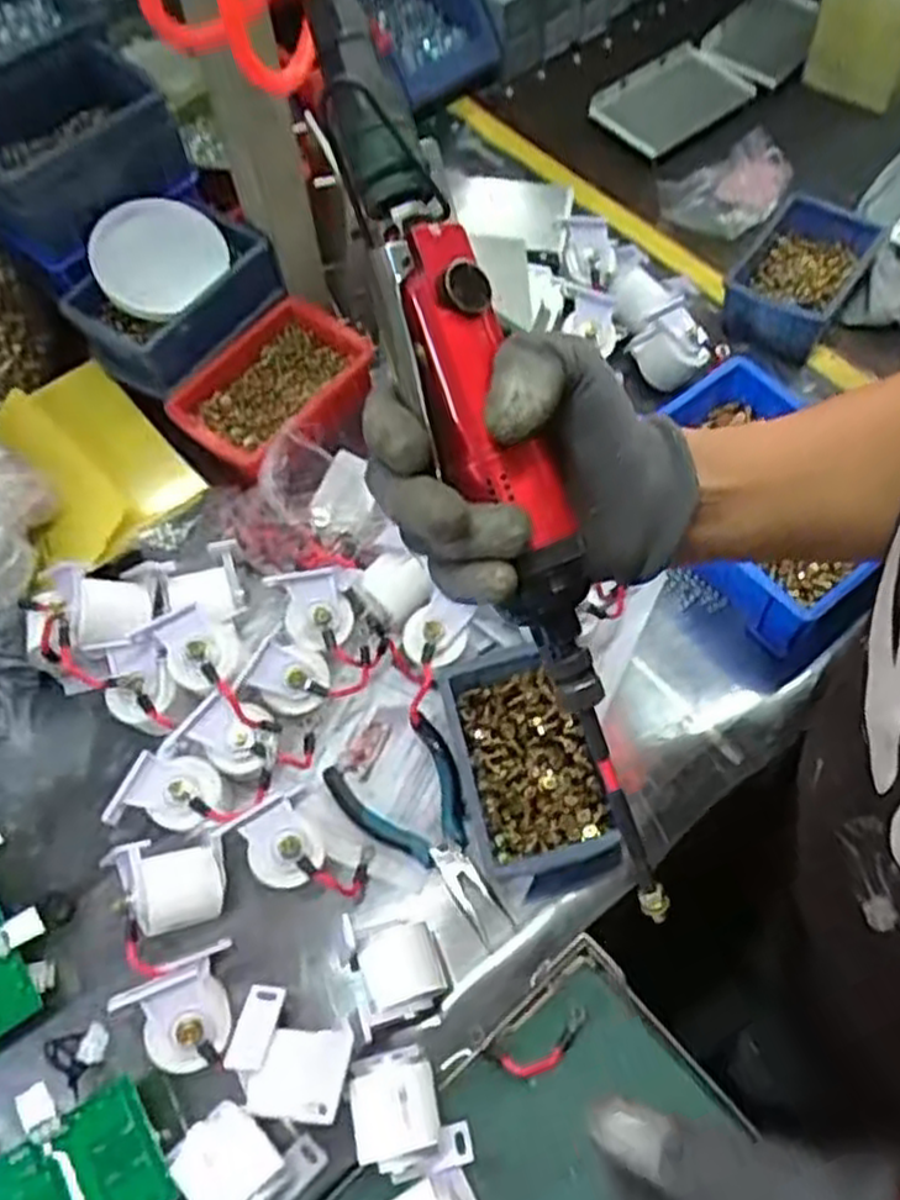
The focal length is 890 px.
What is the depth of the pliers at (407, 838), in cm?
57.3
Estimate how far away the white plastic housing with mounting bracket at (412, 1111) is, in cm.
49.1
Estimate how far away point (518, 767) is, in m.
0.558
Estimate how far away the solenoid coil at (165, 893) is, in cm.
54.7
